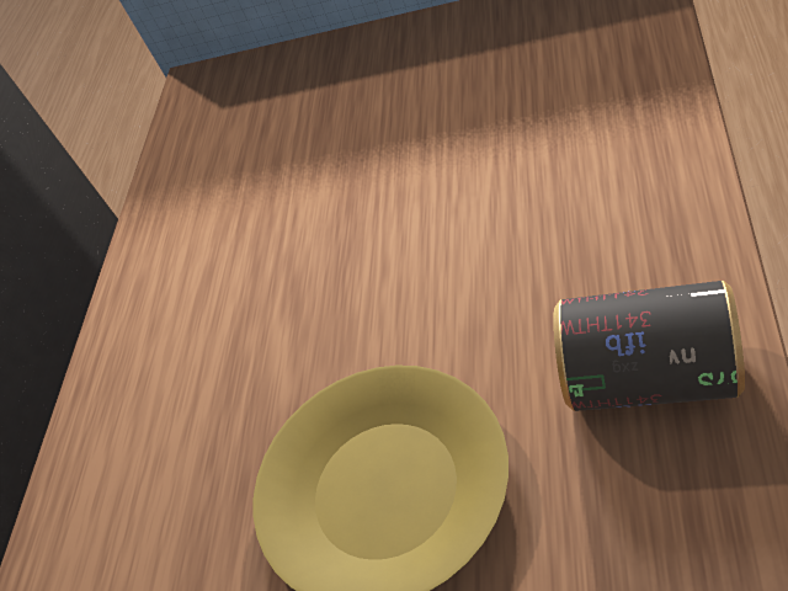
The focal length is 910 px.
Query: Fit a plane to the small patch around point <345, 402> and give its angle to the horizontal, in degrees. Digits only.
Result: 28
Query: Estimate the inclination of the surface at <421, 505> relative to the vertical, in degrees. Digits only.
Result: 90
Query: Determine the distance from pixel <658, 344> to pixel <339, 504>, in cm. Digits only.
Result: 23.8
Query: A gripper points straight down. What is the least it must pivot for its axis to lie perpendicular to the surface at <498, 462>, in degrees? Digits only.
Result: 26
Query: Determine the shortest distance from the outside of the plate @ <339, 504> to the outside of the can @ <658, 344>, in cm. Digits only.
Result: 4.5
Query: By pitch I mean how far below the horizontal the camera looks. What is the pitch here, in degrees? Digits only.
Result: 47
